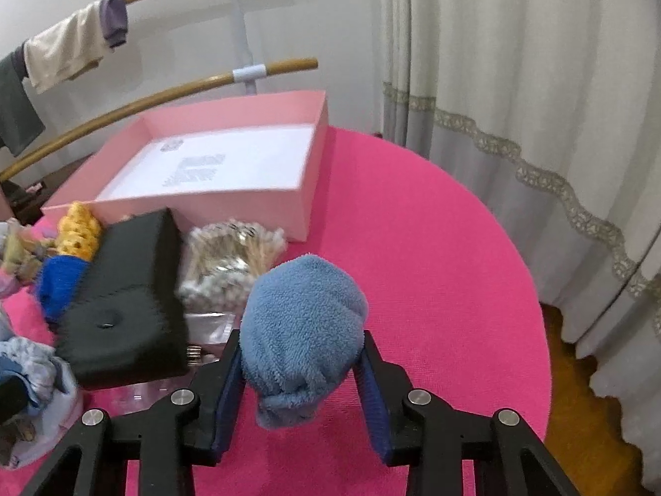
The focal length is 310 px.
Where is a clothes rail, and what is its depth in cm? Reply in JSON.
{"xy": [256, 72], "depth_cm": 102.7}
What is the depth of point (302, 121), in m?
0.388
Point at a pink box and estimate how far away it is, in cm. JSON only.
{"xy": [289, 164], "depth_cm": 31.8}
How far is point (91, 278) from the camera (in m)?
0.150
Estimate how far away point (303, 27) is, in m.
1.203
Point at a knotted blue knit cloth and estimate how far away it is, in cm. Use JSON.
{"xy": [306, 313], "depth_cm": 10.0}
